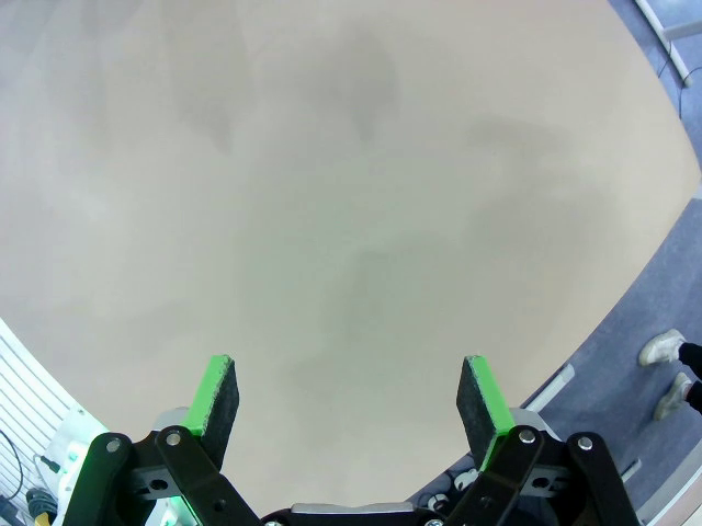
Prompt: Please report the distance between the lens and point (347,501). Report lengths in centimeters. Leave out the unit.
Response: 33.8

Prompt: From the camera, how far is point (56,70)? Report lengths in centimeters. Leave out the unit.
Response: 22.4

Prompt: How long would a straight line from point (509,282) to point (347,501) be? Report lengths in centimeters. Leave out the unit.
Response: 25.2

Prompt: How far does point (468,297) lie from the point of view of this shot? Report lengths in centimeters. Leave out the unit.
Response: 30.4

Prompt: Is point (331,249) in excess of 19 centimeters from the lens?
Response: yes

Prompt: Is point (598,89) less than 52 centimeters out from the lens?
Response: yes

